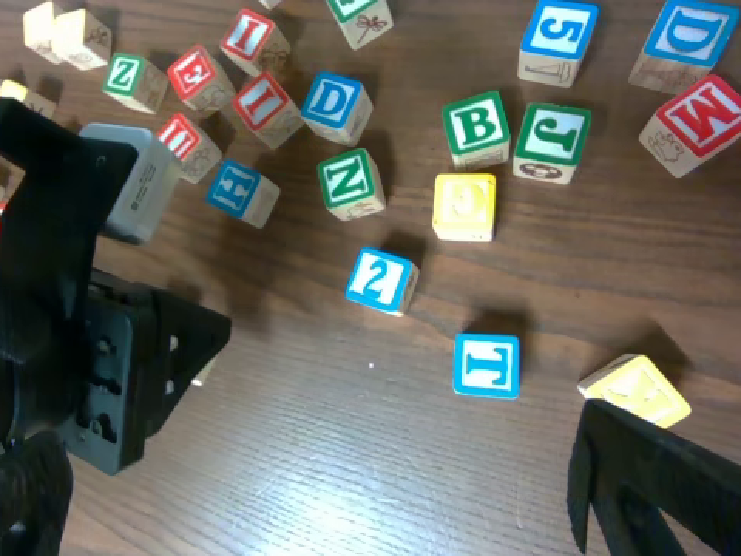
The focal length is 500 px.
Question: Suppose you drive the end effector forward by 23 centimetres. Would you still come up short of the yellow cube at [630, 385]? (Y/N)
Answer: N

Question: how far sideways is the yellow cube at [630, 385] from the tool tip
Report lengths in centimeters.
Answer: right: 14.6 centimetres

Question: How far does the hand have to reach forward to get level with the blue-edged cube at [487, 352]? Report lengths in centimeters.
Answer: 13.7 centimetres

Question: Relative to my gripper, is the blue-faced cube at [243, 193] on the left or the right?
Answer: left

Question: Would the hand remain short of the blue-faced cube at [243, 193] following a 10 centimetres forward move along its axis? (Y/N)
Answer: Y

Question: Is the blue-edged cube at [487, 352] on the gripper's right or left side?
Answer: right

